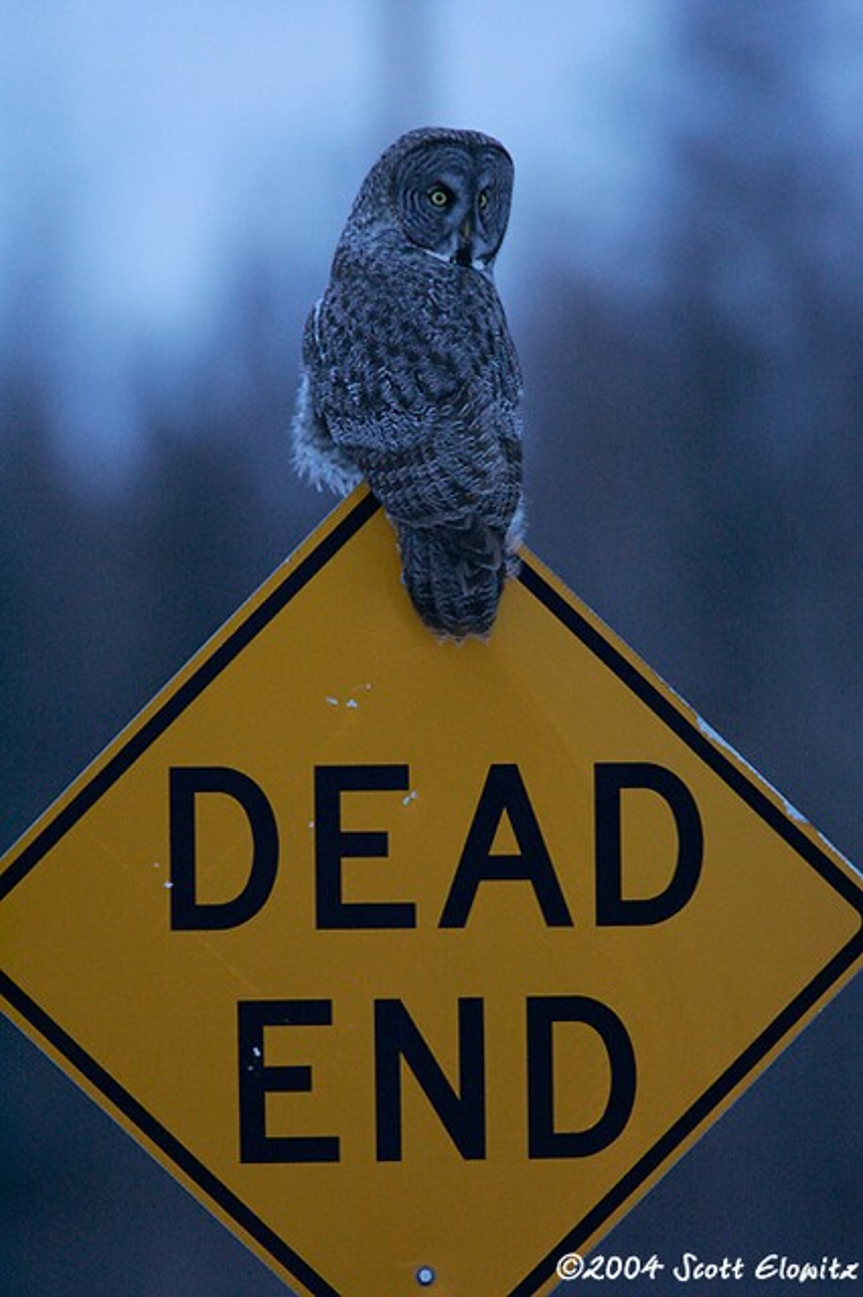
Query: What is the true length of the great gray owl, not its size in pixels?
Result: 0.60 m
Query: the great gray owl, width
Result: 0.26 m
